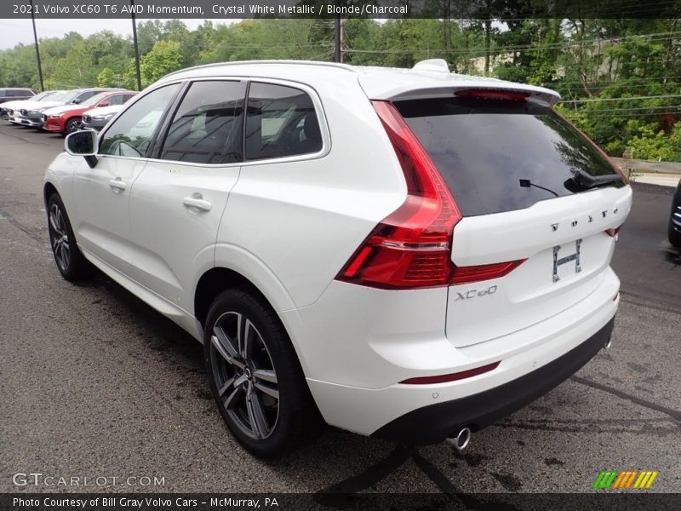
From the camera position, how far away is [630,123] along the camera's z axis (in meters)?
44.2

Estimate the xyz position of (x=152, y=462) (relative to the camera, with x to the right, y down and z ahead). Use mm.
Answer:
(-854, 943, 2477)

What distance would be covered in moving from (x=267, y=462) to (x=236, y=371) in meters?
0.44

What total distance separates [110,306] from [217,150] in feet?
7.22

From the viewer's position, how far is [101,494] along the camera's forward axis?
2.30 m

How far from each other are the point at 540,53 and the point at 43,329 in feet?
180

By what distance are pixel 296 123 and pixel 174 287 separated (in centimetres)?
121

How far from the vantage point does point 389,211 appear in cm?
189

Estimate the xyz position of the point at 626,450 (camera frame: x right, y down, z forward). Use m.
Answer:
(1.38, 0.94, 2.62)

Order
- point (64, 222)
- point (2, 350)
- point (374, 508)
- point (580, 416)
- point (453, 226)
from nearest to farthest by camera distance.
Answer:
point (453, 226), point (374, 508), point (580, 416), point (2, 350), point (64, 222)

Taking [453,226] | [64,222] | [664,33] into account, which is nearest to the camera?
[453,226]

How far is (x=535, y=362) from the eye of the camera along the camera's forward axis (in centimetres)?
212

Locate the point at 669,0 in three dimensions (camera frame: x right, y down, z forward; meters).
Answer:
(26.28, -20.37, 43.50)

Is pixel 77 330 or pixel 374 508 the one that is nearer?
pixel 374 508

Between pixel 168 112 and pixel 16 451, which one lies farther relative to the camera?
pixel 168 112

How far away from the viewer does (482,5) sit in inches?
2256

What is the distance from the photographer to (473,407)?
6.39 ft

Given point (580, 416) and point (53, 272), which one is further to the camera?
point (53, 272)

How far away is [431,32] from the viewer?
6234 cm

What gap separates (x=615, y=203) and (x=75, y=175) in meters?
3.71

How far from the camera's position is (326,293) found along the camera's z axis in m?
2.00

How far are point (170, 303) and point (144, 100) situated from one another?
146 centimetres

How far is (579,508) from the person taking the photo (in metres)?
2.25
